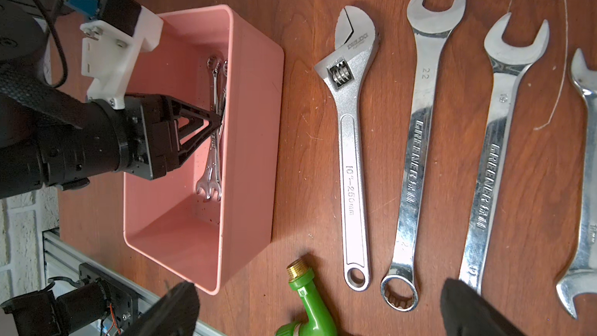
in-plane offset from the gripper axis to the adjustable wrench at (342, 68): 1 in right, 2 in up
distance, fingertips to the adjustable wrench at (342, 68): 7 in
